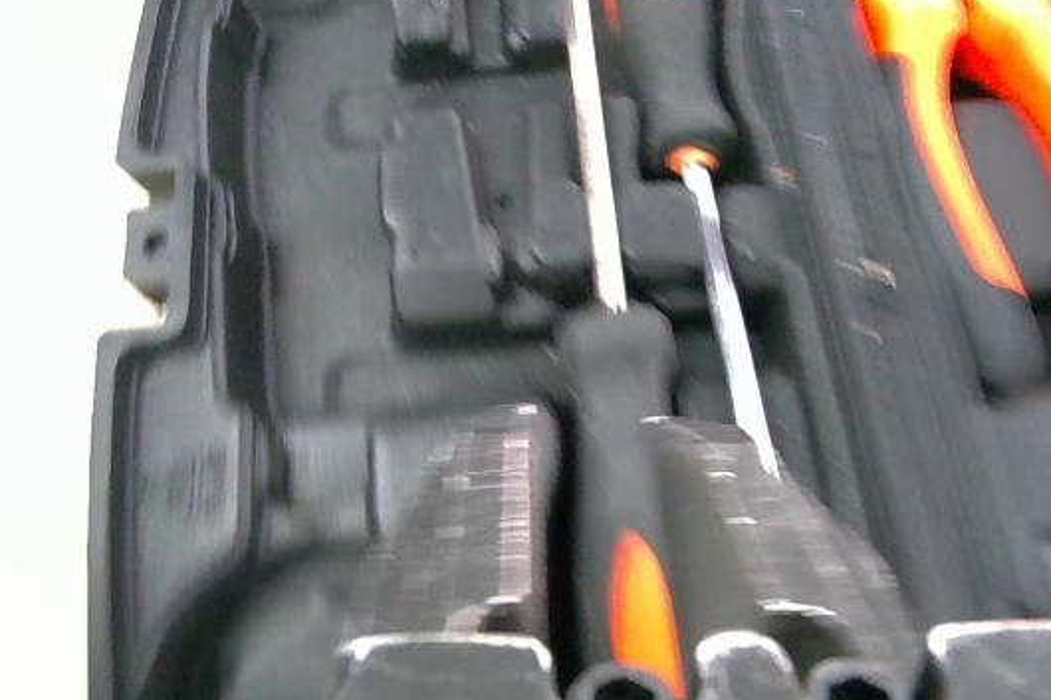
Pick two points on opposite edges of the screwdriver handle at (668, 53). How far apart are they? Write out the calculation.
Real size ≈ 2.0 cm
Opposite edges: (624, 61), (714, 45)
Size in pixels = sqrt((714 - 624)^2 + (61 - 45)^2) = 91 px
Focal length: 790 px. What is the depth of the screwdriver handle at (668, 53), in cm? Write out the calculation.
Distance = focal length * real size / size in pixels = 790 * 2.0 / 91 = 17.4 cm
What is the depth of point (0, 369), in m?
0.175
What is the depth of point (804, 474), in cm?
14.6
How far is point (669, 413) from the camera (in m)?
0.141
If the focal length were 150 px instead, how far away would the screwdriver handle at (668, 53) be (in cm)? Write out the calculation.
Distance = focal length * real size / size in pixels = 150 * 2.0 / 91 = 3.3 cm
